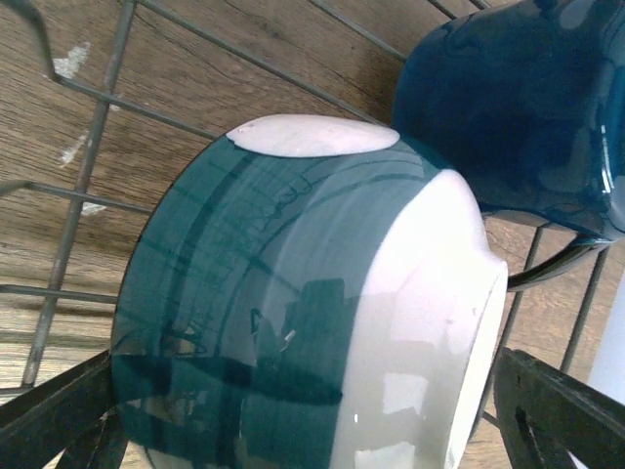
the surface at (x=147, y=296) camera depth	7cm
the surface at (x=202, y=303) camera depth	7cm
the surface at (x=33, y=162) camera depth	12cm
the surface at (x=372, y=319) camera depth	6cm
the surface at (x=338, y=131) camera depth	8cm
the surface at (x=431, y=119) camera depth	15cm
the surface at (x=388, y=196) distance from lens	7cm
